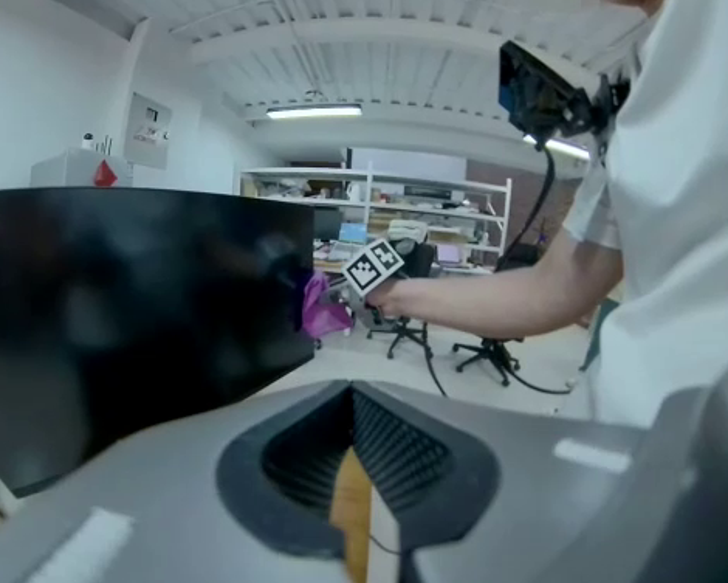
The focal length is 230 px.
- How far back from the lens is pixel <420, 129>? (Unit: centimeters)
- Estimated at 277.7 cm.
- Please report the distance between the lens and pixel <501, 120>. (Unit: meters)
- Estimated at 2.478 m.
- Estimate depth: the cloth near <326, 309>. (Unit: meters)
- The depth is 0.480 m.
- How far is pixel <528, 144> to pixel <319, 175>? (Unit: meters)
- Best guess: 3.131 m.
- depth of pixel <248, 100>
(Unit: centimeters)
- I'd say 226.4 cm.
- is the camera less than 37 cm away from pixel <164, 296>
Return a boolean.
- True
